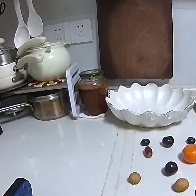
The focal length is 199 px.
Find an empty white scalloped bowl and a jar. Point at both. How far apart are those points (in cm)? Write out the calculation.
Empty white scalloped bowl: pixel (150, 104), depth ≈ 71.0 cm
Jar: pixel (92, 92), depth ≈ 63.2 cm
Offset in the image plane ≈ 20.2 cm
Depth offset = 71.0 - 63.2 = 7.8 cm
Total distance = √(offset in the image plane² + depth offset²) = √(20.2² + 7.8²) = 21.7 cm
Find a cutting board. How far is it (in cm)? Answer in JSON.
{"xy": [135, 28], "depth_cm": 64.3}
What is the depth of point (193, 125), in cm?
55.9
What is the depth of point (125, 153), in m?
0.470
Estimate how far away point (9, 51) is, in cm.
61.4
